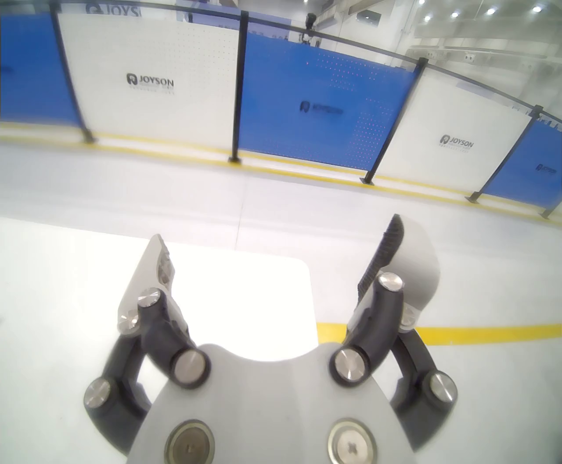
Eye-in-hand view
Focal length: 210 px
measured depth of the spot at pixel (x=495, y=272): 60.4in
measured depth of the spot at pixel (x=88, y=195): 56.2in
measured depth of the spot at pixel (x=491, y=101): 70.2in
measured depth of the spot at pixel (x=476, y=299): 51.9in
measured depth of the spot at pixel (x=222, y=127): 76.4in
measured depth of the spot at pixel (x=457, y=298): 51.3in
